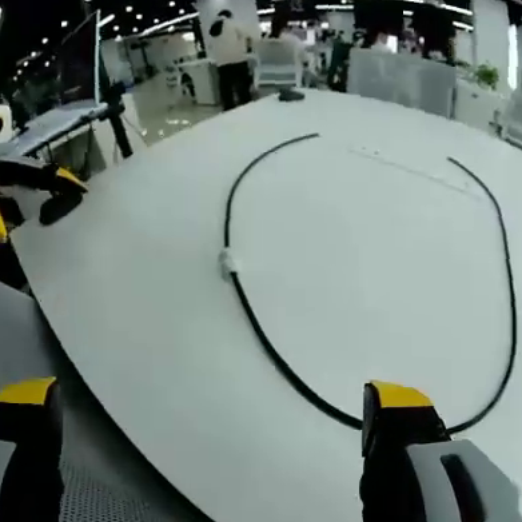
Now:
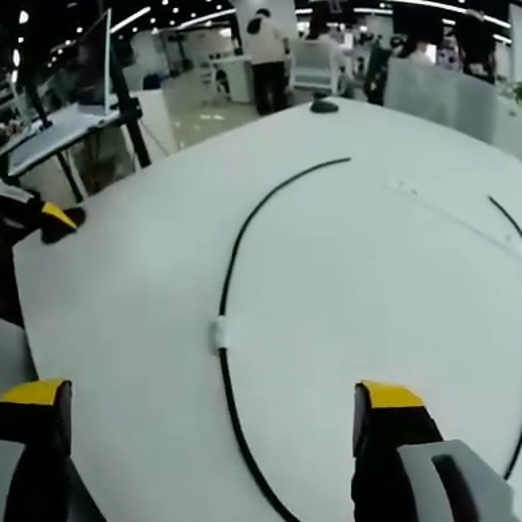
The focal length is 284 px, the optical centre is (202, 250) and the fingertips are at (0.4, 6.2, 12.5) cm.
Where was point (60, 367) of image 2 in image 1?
[76, 325]
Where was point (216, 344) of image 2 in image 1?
[227, 271]
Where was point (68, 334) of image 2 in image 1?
[80, 291]
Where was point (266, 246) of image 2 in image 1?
[256, 206]
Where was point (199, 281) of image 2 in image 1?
[200, 232]
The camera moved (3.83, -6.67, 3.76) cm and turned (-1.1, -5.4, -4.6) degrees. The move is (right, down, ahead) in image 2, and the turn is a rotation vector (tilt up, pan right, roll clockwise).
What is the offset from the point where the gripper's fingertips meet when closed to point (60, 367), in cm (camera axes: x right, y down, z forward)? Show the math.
Same point in image 1: (76, 325)
Lens distortion: too large to triangulate
Depth ≈ 27.1 cm
Right of the camera ≈ -16.0 cm
Down from the camera ≈ 13.3 cm
From the fingertips = (right, down, depth) - fingertips = (-16.0, 13.3, 27.1) - (0.4, 6.2, 12.5) = (-16.4, 7.1, 14.6) cm
If I closed now, would that point be between the fingertips? no
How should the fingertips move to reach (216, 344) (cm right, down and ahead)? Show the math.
Same point in image 1: (227, 271)
Lens distortion: small
With the camera's turn undone = (227, 271) rotated by (1.1, 5.4, 4.6) degrees = (253, 269)
Shift in y = 269 - 344 = -75 px
Pixels from centre = 269 - 250 = 19 px
Depth = (focal length · move down - pixels from centre · move ahead) / shift = (284 · (-6.67) - 19 · 3.76) / (-75) = (-1894.28 - 71.44) / (-75) = -1965.72 / (-75) = 26.2 cm
Right of the camera ≈ 1.3 cm
Down from the camera ≈ 9.0 cm
From the fingertips = (right, down, depth) - fingertips = (1.3, 9.0, 26.2) - (0.4, 6.2, 12.5) = (0.9, 2.8, 13.7) cm
If I closed now, would that point be between the fingertips? no
